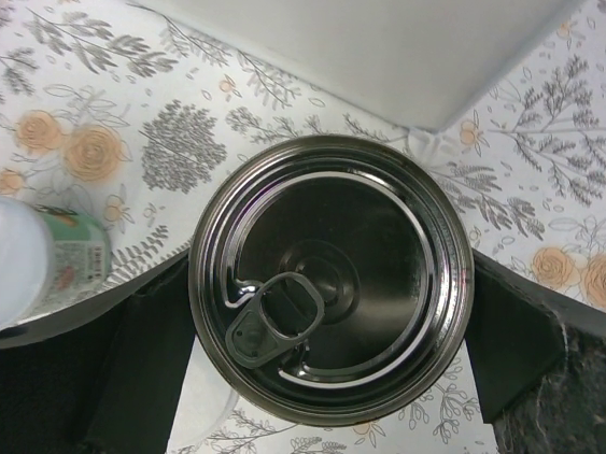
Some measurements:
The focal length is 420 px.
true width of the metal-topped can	7.7 centimetres.
